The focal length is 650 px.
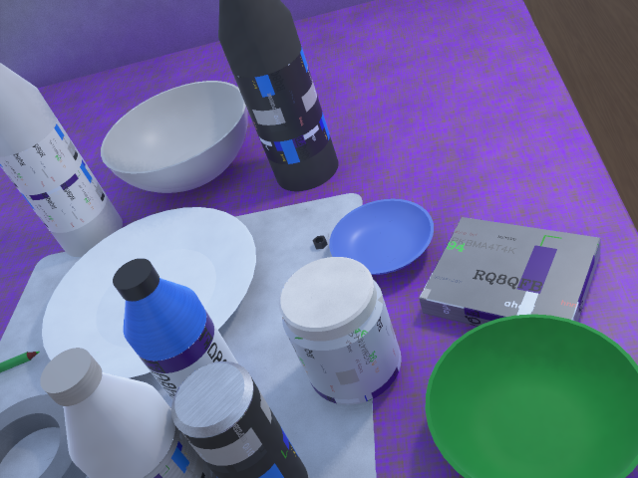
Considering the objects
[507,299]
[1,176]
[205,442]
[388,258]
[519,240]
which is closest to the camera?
[205,442]

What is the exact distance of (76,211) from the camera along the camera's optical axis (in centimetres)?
72.5

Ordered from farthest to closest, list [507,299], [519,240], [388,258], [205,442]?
[388,258], [519,240], [507,299], [205,442]

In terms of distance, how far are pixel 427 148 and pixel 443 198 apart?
0.296ft

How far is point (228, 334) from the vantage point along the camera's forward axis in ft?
2.00

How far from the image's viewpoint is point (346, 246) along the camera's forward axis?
64.1 cm

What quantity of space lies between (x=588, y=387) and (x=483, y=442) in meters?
0.09

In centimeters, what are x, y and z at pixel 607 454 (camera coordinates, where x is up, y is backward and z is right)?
(-14.1, -42.7, 18.9)

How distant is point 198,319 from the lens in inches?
19.19

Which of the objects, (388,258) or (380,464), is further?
(388,258)

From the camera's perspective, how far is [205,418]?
1.252 ft

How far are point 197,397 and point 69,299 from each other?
0.35 m

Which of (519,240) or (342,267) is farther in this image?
(519,240)

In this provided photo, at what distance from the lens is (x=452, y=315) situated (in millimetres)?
547

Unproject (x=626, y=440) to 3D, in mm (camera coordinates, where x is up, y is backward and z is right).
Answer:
(-131, -422, 199)

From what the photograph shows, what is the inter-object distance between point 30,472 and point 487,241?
444mm

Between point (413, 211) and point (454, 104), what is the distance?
209 millimetres

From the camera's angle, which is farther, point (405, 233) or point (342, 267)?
point (405, 233)

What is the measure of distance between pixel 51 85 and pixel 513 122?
842mm

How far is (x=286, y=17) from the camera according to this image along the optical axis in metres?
0.63

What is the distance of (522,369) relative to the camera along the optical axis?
0.49m

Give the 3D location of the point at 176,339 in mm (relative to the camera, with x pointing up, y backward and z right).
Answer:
(-73, -474, -103)

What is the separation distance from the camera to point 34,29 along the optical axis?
1.10 meters
